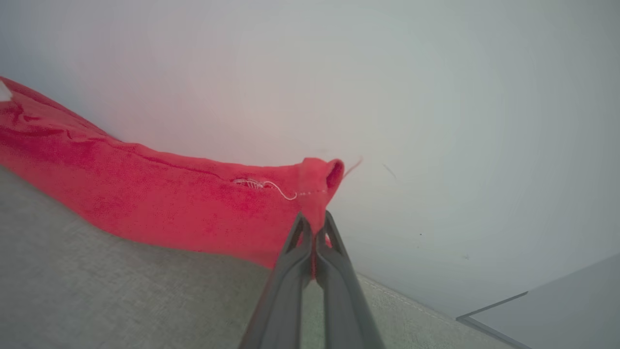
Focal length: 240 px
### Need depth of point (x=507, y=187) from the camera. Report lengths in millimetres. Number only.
224

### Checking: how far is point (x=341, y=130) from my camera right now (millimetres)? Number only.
233

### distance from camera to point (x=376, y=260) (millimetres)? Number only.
345

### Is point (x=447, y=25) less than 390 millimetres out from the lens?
yep

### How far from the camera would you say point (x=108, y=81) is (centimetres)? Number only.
27.4

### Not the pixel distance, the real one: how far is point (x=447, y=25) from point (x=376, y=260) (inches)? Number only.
11.5

